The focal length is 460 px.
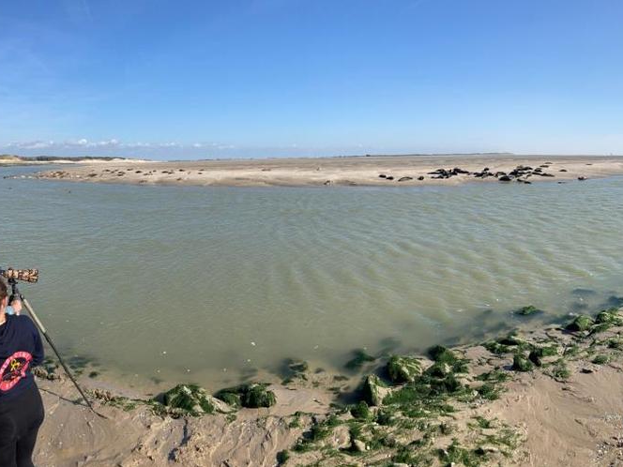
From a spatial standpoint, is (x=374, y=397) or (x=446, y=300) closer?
(x=374, y=397)

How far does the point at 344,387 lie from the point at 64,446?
399 centimetres

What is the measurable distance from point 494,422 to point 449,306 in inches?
200

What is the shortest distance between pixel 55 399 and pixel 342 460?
4.37 meters

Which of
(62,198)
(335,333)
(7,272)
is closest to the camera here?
(7,272)

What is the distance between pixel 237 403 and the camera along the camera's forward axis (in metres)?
6.85

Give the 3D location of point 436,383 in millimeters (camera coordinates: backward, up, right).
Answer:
(-7125, -2362, 1989)

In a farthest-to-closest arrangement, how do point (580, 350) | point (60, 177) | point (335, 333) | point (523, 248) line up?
point (60, 177)
point (523, 248)
point (335, 333)
point (580, 350)

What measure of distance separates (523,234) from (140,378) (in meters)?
15.5

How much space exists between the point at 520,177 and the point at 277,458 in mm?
45330

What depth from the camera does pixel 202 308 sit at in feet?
35.9

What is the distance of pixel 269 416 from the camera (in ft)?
20.2

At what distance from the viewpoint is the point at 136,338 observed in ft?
30.9

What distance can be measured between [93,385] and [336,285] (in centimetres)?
639

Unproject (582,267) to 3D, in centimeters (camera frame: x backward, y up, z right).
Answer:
(-1353, -105, 828)

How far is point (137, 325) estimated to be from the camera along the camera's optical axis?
998 cm

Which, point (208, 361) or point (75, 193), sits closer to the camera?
point (208, 361)

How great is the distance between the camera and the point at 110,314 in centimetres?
1059

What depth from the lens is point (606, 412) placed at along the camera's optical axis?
5943 mm

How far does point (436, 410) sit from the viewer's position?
607cm

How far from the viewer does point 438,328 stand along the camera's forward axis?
381 inches

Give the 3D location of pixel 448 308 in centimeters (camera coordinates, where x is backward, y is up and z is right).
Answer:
(-1065, -176, 326)

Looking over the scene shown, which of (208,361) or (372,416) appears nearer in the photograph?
(372,416)
